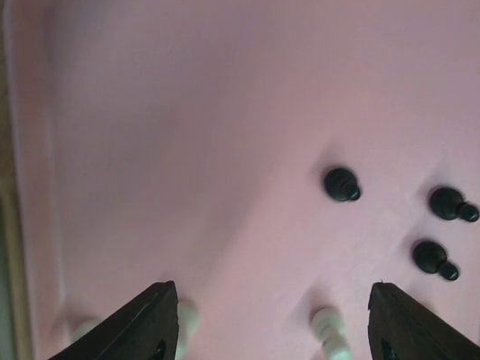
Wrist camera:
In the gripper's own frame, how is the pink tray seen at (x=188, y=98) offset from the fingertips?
Left by 3.8cm, up by 3.9cm and forward by 8.2cm.

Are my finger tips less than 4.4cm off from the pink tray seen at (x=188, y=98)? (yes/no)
No.

